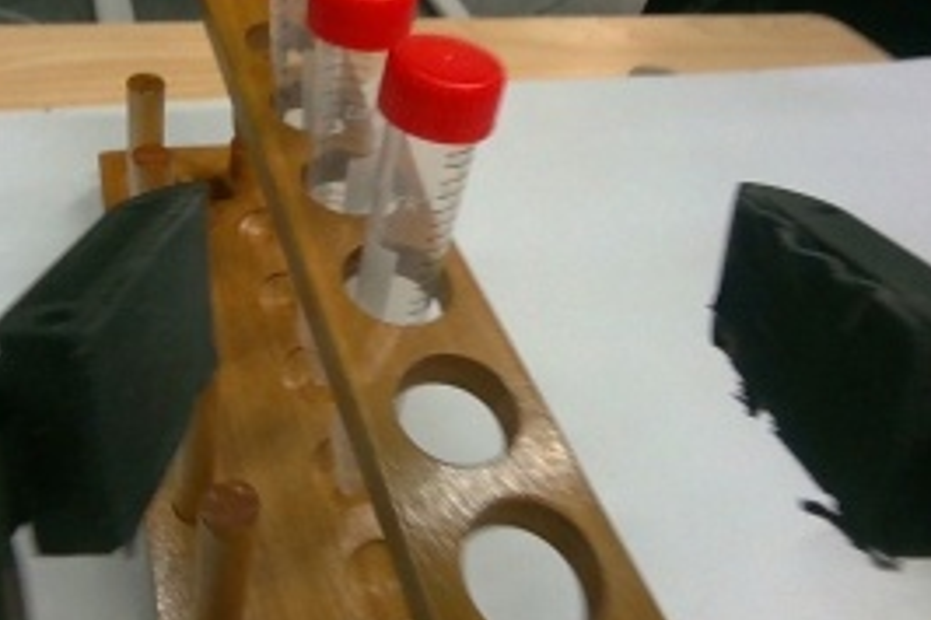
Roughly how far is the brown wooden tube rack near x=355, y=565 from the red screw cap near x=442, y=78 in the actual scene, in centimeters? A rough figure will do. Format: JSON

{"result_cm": 12}

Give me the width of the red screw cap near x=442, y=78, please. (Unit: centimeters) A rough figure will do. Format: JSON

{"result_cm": 2}

